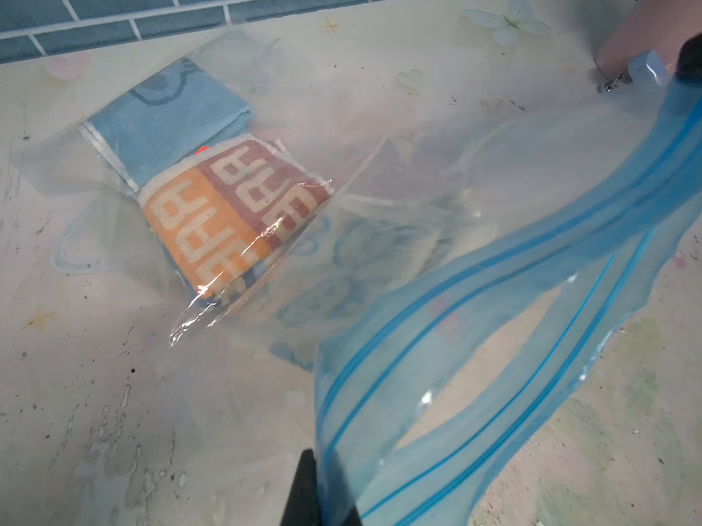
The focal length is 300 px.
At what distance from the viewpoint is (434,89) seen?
39.3 cm

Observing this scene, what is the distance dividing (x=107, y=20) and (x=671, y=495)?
713 millimetres

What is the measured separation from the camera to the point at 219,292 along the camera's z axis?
0.778 feet

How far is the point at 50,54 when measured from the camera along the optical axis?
1.177ft

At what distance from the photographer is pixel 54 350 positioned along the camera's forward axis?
220 mm

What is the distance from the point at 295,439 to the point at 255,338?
0.263 feet

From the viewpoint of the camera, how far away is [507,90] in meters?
0.407

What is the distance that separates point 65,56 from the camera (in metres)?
0.339

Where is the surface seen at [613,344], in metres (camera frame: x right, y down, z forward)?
(0.228, 0.068, 0.289)

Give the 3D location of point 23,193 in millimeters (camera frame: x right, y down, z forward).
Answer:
(-321, -65, 268)

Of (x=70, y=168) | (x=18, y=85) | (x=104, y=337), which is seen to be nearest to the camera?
(x=104, y=337)

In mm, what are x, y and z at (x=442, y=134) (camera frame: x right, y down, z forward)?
(101, -134, 364)

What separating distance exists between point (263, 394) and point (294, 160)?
0.213m

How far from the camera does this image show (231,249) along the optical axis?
24.2 centimetres

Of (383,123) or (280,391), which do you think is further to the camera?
(383,123)

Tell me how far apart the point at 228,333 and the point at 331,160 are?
0.195 meters

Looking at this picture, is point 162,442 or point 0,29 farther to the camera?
point 0,29

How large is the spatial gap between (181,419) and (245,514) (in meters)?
0.079

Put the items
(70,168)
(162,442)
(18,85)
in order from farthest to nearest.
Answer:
(18,85), (70,168), (162,442)

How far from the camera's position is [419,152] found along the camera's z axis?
34.9cm

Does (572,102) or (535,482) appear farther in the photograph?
(572,102)

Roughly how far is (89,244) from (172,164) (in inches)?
4.07

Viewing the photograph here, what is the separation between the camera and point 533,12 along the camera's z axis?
479 millimetres
